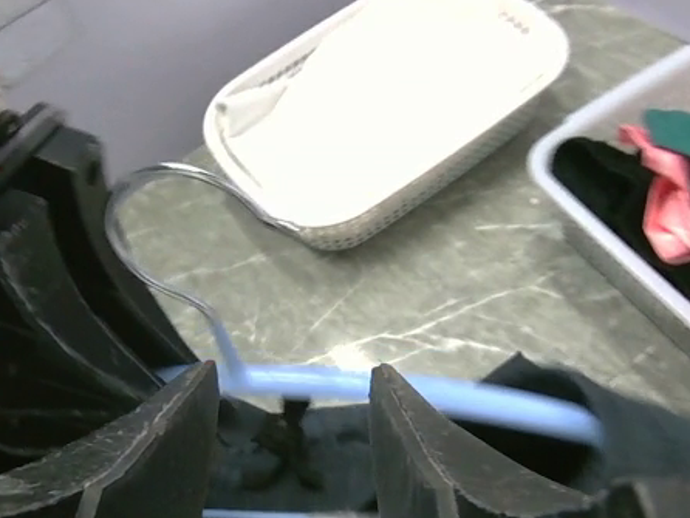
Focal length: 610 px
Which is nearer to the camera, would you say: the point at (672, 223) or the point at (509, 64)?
The point at (672, 223)
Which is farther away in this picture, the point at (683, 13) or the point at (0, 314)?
The point at (683, 13)
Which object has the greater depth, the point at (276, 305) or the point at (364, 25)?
The point at (364, 25)
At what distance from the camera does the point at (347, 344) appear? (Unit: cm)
57.7 centimetres
